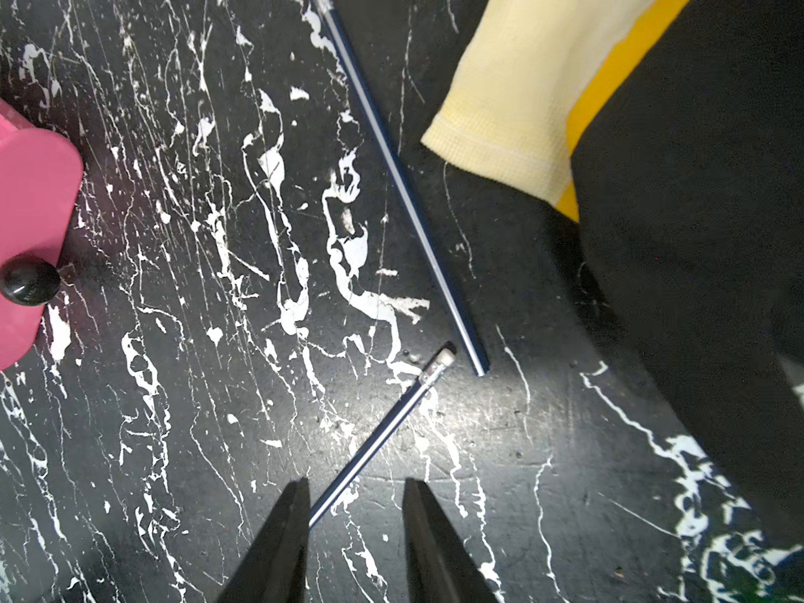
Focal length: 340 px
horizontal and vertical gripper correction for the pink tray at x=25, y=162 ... left by 19.5 cm; up by 7.0 cm
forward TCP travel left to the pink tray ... 14.6 cm
